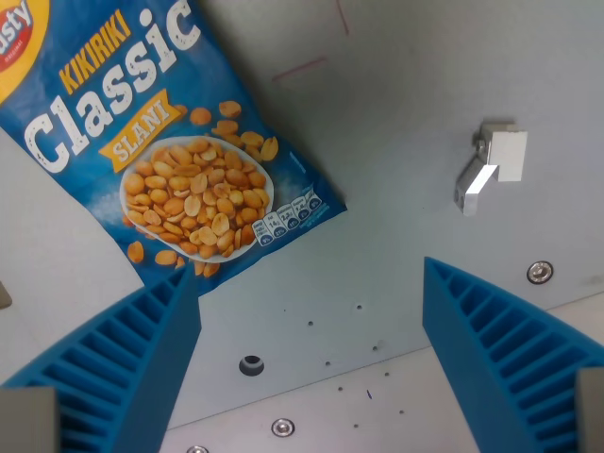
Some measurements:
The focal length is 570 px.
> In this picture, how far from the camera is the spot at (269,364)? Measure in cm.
41.7 centimetres.
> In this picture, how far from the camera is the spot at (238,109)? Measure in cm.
30.3 centimetres.
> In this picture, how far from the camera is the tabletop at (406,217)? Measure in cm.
37.1 centimetres.
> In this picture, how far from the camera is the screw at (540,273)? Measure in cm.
39.0 centimetres.
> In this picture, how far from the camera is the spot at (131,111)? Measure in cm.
31.1 centimetres.
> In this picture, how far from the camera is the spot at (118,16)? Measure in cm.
29.3 centimetres.
